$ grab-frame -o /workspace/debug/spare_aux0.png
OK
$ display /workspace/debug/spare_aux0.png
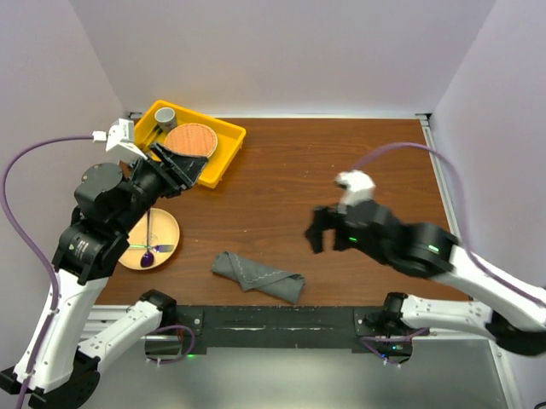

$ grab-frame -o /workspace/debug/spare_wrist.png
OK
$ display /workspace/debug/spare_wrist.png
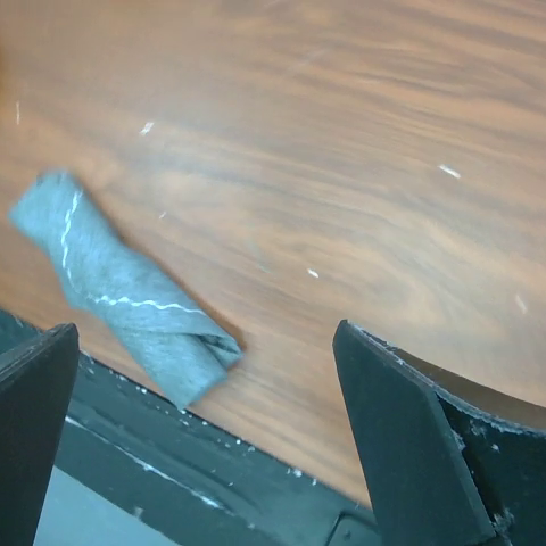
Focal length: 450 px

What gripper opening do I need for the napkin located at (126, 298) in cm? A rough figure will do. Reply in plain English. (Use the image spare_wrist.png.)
The physical width of the napkin located at (126, 298) comes out to 7 centimeters.
